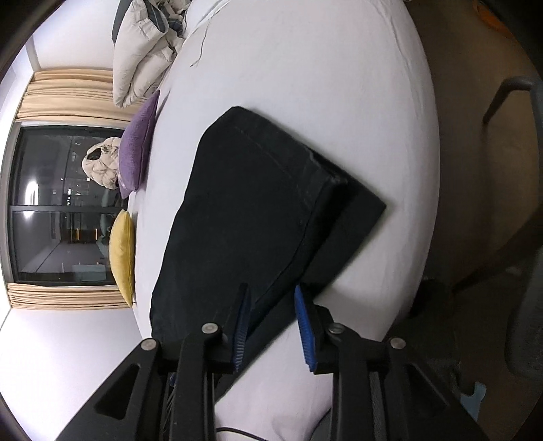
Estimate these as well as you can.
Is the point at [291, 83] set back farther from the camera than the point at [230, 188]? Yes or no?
No.

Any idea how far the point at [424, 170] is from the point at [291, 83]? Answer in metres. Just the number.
0.120

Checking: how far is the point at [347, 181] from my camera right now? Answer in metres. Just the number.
0.103

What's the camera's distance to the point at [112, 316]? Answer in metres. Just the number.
1.554

